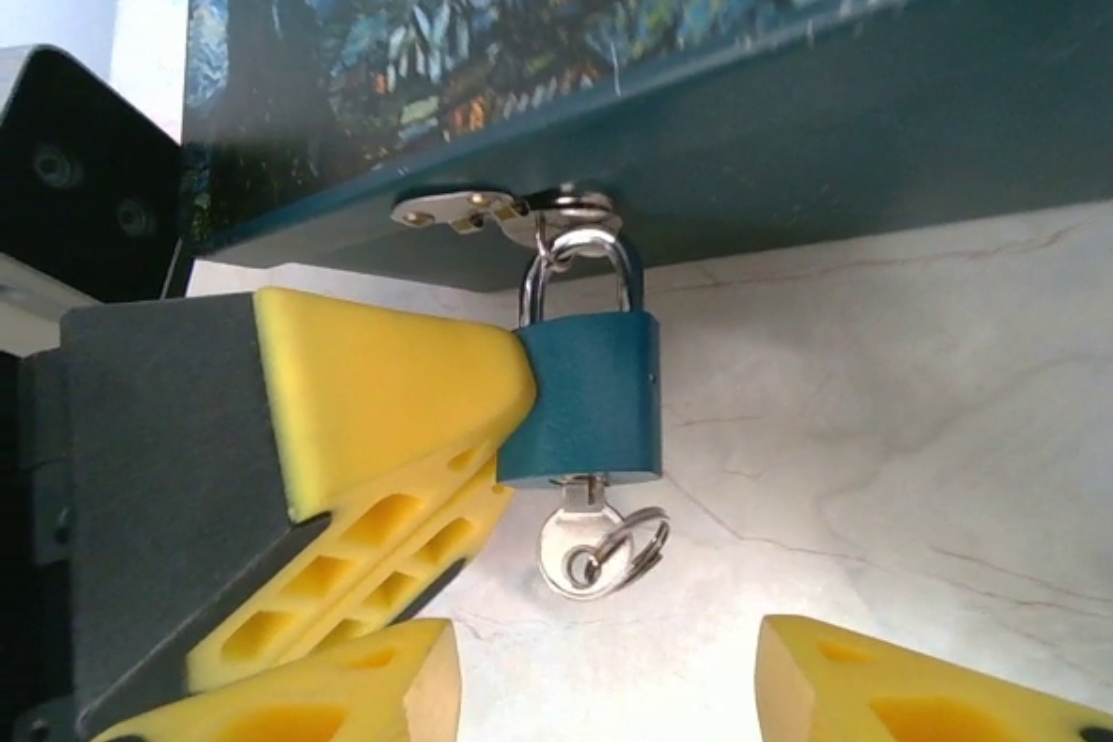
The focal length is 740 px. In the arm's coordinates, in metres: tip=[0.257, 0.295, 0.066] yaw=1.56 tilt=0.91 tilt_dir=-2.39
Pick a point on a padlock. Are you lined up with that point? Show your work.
Padlock: at (587, 393)
Spot straight below the gripper: (807, 601)
Offset right in the image ≈ -0.007 m
Offset up in the image ≈ 0.034 m
Image right, in the arm's axes = (cos(yaw), sin(yaw)) = (cos(1.56), sin(1.56)) = (0.011, 1.000)
Image up, in the arm's axes = (-sin(yaw), cos(yaw)) = (-1.000, 0.011)
Move = offset right * image right + offset up * image up = -0.007 * (0.011, 1.000) + 0.034 * (-1.000, 0.011) = (-0.034, -0.007) m
Target = tip + move = (0.257, 0.295) + (-0.034, -0.007) = (0.223, 0.288) m
Length of the move = sqrt((-0.034)^2 + (-0.007)^2) = 0.035 m
Lined up (within 0.02 m)? 0.035 >= 0.02, so no
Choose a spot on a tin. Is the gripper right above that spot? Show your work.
Tin: at (564, 17)
Spot straight below the gripper: (807, 601)
Offset right in the image ≈ 0.015 m, ignoring height (the point only appears left of the landing spot because of the viewpoint)
Offset up in the image ≈ 0.069 m
Image right, in the arm's axes = (cos(yaw), sin(yaw)) = (cos(1.56), sin(1.56)) = (0.011, 1.000)
Image up, in the arm's axes = (-sin(yaw), cos(yaw)) = (-1.000, 0.011)
Move = offset right * image right + offset up * image up = 0.015 * (0.011, 1.000) + 0.069 * (-1.000, 0.011) = (-0.069, 0.016) m
Target = tip + move = (0.257, 0.295) + (-0.069, 0.016) = (0.188, 0.311) m
Length of the move = sqrt((-0.069)^2 + 0.016^2) = 0.071 m
Lined up (within 0.02 m)? 0.071 >= 0.02, so no
